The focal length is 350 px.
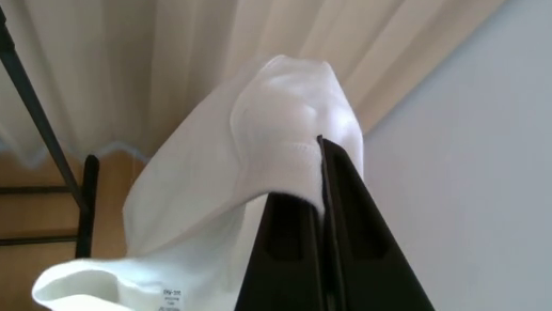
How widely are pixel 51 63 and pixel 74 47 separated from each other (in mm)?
63

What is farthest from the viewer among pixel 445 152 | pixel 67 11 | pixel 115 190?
pixel 115 190

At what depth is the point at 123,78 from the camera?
0.942 m

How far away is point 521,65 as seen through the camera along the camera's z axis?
2.516 ft

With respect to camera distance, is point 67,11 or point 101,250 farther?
point 101,250

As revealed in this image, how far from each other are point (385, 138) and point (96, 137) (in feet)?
3.205

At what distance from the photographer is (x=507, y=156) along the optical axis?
0.796m

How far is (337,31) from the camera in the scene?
81.7cm

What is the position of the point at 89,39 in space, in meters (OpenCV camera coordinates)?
(-0.430, -0.268, 0.816)

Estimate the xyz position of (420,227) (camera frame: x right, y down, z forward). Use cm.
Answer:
(45.6, 22.7, 106.2)

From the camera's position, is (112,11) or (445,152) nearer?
(112,11)

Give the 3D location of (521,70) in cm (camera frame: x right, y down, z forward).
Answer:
(56.1, -19.5, 76.7)

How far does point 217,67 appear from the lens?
87.7cm

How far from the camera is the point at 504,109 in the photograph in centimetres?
80.4

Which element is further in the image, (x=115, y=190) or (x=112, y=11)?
(x=115, y=190)

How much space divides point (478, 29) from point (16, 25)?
3.478 ft

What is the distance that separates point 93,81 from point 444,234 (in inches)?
41.64

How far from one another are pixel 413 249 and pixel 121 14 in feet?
3.403

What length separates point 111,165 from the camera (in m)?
1.219

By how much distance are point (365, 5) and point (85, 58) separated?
0.669 m

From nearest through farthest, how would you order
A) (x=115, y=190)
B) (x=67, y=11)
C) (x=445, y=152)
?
(x=67, y=11)
(x=445, y=152)
(x=115, y=190)

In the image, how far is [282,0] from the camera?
723 mm

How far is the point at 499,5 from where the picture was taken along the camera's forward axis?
0.774m
